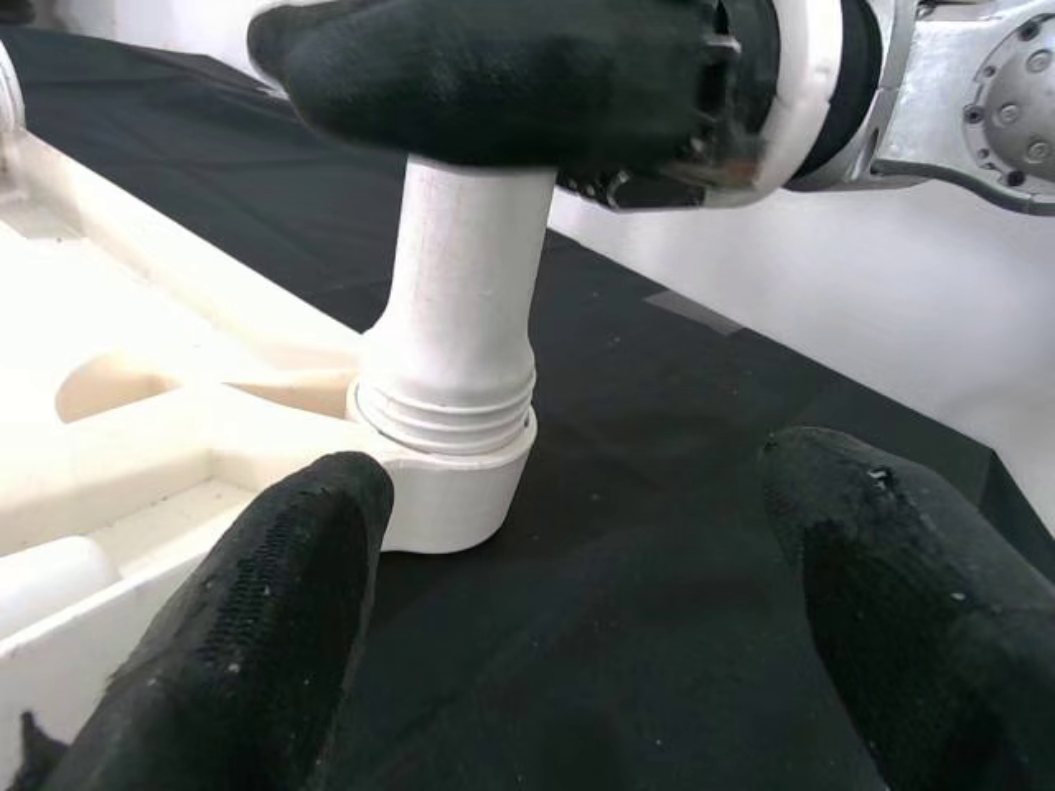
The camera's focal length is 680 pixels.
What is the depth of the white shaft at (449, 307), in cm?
18.0
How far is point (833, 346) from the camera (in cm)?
40.7
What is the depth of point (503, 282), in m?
0.17
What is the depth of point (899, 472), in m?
0.08
